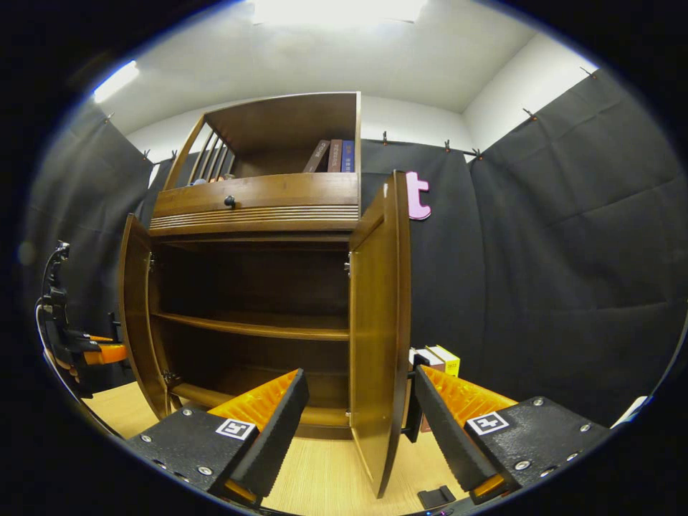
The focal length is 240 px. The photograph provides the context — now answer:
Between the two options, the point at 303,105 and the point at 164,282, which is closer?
the point at 164,282

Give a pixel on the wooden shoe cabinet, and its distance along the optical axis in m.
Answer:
(255, 208), 0.490 m

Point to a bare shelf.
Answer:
[248, 326]

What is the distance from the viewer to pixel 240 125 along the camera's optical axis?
76.9 centimetres

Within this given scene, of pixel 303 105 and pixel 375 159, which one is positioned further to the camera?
pixel 375 159

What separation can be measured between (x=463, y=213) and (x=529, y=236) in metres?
0.407

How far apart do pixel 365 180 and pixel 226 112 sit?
80.3 cm

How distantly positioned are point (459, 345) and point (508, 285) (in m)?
0.408

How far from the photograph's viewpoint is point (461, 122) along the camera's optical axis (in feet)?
7.067

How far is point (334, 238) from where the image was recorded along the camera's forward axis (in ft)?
1.639

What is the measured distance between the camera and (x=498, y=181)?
1014mm

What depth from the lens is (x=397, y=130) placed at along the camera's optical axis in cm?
202.8

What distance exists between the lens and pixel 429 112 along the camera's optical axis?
7.087 feet

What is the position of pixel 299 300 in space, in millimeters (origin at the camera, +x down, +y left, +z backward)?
(183, 169, -850)

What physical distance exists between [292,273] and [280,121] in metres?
0.719

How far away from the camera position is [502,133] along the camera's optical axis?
151.4 cm

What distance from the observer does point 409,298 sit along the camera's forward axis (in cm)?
17.1

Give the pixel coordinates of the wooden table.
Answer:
[319,480]

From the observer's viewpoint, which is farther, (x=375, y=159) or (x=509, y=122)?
(x=509, y=122)

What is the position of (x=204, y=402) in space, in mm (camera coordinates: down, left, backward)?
(433, 385, -415)
